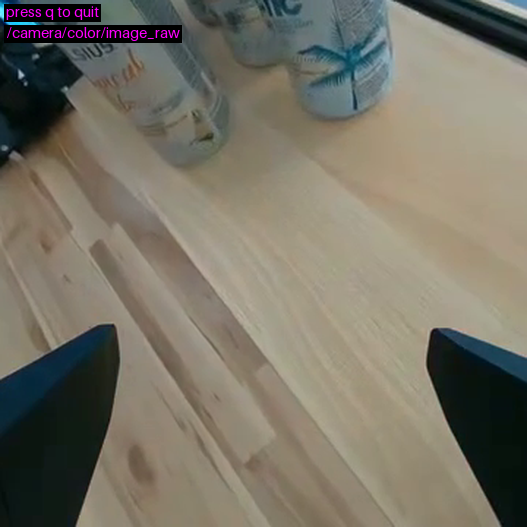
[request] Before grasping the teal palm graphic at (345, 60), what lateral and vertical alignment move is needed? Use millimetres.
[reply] Right by 39 millimetres / up by 67 millimetres
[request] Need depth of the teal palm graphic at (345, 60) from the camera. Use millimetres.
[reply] 228 millimetres
